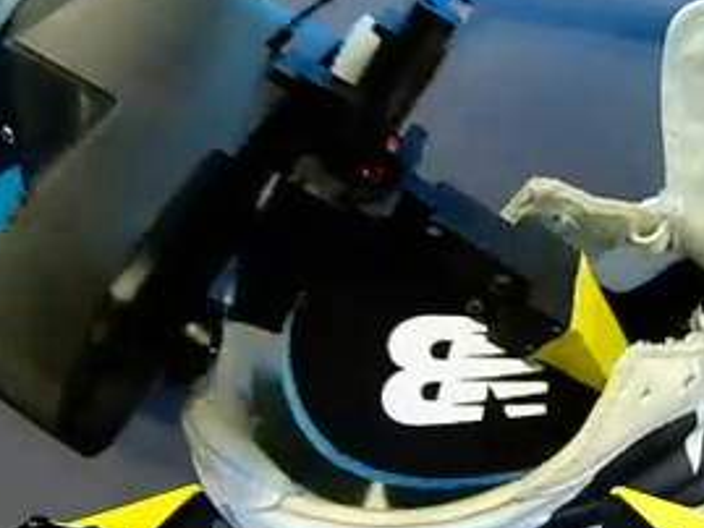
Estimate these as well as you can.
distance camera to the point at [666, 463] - 132 mm
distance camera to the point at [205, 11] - 116 mm
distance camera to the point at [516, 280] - 129 mm
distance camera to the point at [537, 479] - 117 mm
